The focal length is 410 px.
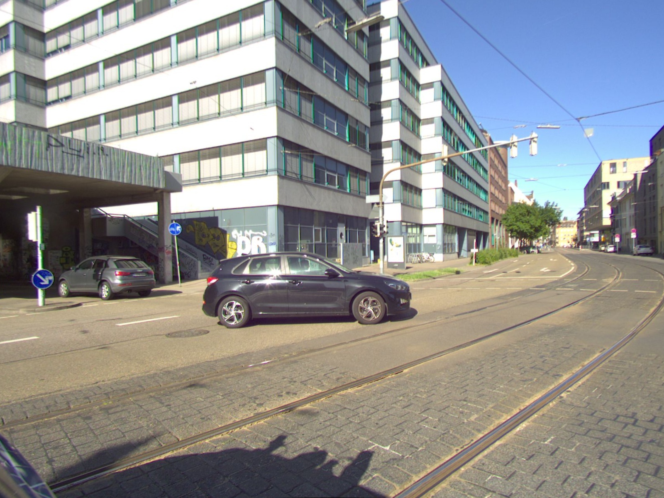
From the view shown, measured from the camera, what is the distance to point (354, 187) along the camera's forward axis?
3252 centimetres

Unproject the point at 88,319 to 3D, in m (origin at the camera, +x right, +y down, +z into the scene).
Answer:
(-6.35, 1.80, 10.78)

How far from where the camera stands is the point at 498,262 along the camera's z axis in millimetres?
46721

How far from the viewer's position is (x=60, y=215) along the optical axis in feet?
87.3

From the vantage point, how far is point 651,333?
6.91 metres

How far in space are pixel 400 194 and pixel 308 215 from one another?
50.5 feet

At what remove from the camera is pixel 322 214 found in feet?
90.4

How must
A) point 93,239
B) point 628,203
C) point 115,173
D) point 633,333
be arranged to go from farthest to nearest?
point 628,203
point 93,239
point 115,173
point 633,333

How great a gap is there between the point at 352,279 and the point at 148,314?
250 inches

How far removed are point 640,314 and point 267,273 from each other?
7821 mm

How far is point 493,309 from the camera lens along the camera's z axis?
9.66 metres

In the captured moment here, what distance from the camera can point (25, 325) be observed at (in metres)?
10.1

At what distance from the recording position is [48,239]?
3031 centimetres

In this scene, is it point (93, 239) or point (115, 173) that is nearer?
point (115, 173)

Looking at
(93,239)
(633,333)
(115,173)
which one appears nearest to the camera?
(633,333)

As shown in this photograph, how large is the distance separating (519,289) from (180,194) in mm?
17051

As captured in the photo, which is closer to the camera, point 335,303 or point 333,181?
point 335,303

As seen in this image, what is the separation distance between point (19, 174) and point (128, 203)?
27.6 feet

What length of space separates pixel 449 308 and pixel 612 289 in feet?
25.3

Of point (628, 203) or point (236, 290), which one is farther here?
point (628, 203)

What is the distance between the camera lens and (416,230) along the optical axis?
44.2 metres

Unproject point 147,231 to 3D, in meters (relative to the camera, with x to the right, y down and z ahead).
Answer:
(-12.33, -1.11, 27.61)

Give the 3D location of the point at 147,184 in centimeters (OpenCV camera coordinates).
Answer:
(-855, -293, 1917)
